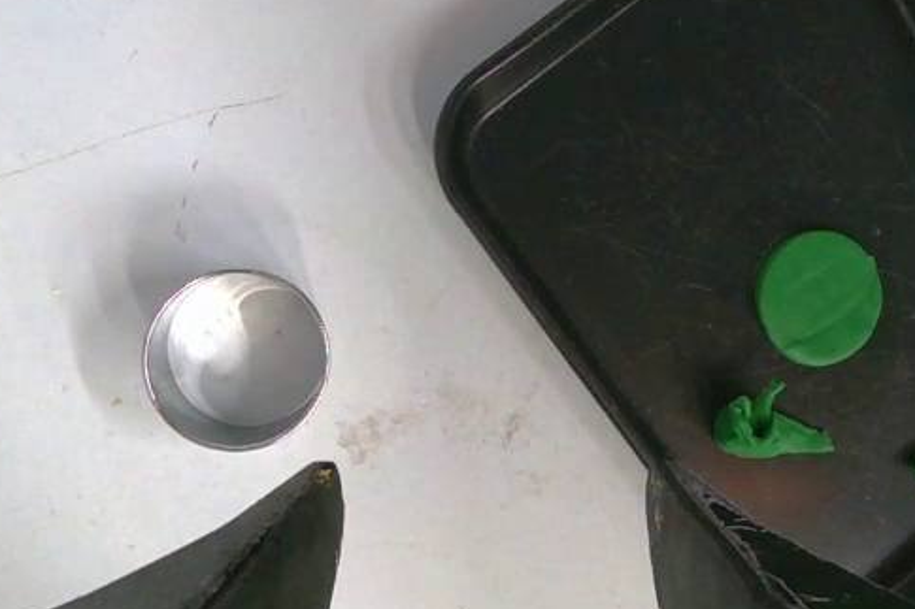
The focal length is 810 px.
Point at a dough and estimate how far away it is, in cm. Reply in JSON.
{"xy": [819, 289], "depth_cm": 38.1}
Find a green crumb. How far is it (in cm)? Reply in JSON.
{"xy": [757, 434], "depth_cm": 37.5}
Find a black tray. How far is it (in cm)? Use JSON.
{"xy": [757, 95], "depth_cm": 36.6}
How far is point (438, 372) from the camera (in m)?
0.359
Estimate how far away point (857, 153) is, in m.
0.379
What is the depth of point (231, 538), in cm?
10.4
